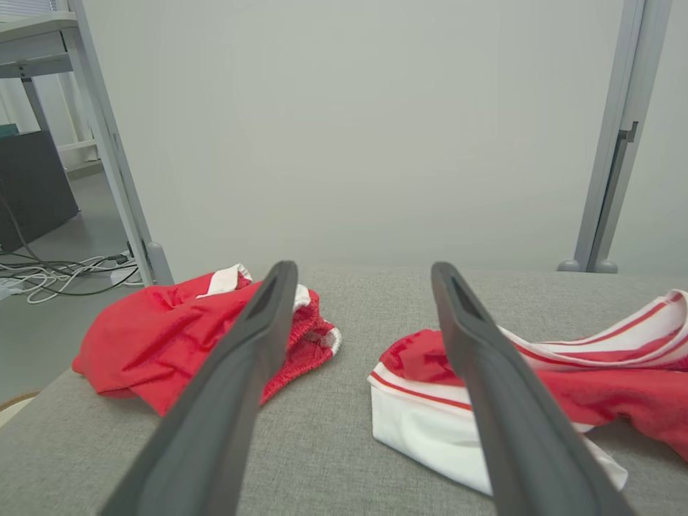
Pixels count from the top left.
[request] whats closer to the camera the surface at [582, 374] or the surface at [246, 47]
Answer in a sentence.
[reply] The nearer one is the surface at [582, 374].
[request] Please tell me the depth of the surface at [60, 175] as seen from the camera. Roughly is fine. Tell me briefly.
[reply] Roughly 179 centimetres.
[request] Looking at this photo, would you say the surface at [636, 99] is nearer to the camera than the surface at [18, 233]? (yes/no)
[reply] Yes.
[request] Determine whether the surface at [48, 330] is positioned at a distance of less than 60 centimetres from the camera. (yes/no)
[reply] No.
[request] Given 40 centimetres, is the surface at [307, 244] nearer the camera than that? (yes/no)
[reply] No.
[request] Distance between the surface at [18, 233] and the surface at [582, 374] please
Roughly is fine. Tell me briefly.
[reply] Around 212 centimetres.
[request] how far is the surface at [60, 175] from the surface at [307, 244] in real life
Roughly is fine. Tell me briefly.
[reply] Approximately 168 centimetres.
